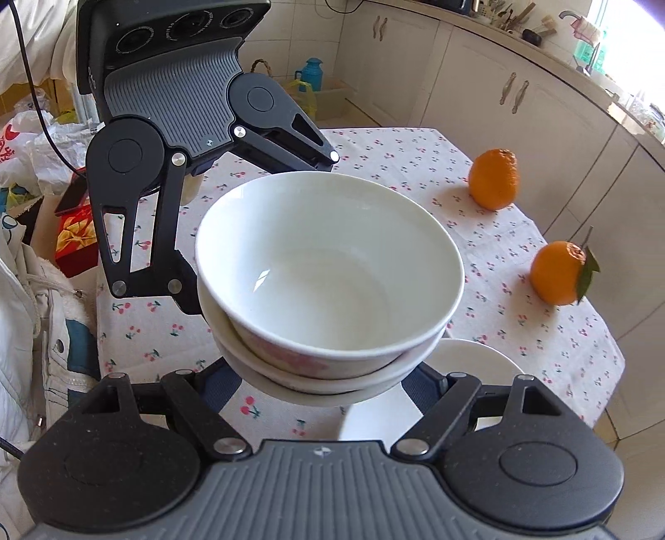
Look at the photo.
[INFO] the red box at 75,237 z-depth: 43 centimeters
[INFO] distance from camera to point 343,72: 159 centimeters
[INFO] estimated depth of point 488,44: 74 centimeters
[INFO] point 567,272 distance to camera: 28 centimeters
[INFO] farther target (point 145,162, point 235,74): point 235,74
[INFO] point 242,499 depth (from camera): 4 centimeters
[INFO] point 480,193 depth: 39 centimeters
